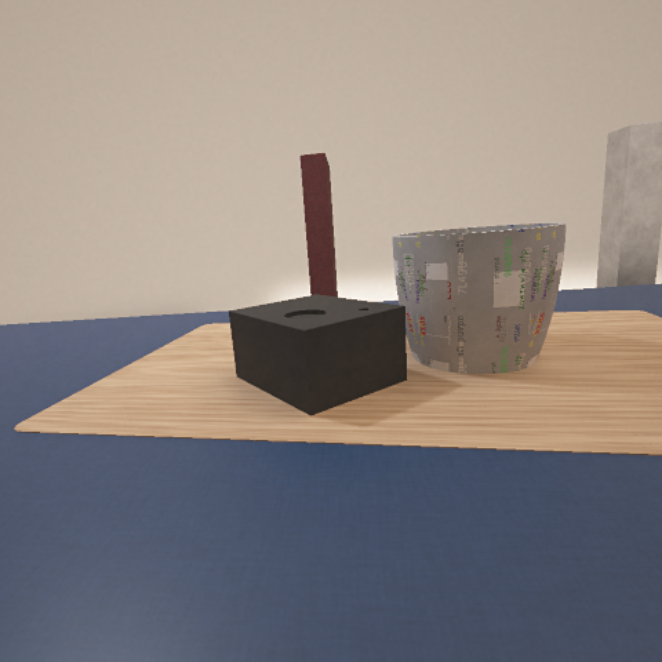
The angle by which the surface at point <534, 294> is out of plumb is 7°.
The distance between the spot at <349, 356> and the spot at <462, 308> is 9.8 centimetres.
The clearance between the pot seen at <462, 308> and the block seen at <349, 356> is 2.4 centimetres.
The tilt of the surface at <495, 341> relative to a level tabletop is 78°.
